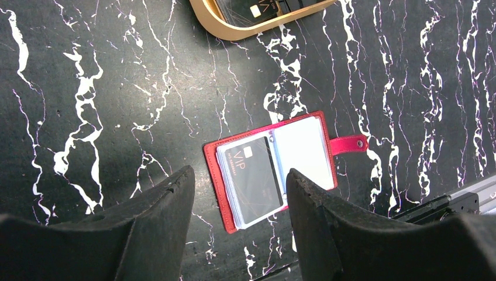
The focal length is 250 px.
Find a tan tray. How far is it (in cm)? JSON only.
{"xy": [223, 30], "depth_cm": 24.5}
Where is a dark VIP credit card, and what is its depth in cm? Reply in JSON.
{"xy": [245, 13], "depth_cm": 25.9}
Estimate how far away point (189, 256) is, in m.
0.272
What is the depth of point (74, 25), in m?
0.221
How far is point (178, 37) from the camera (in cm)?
25.4
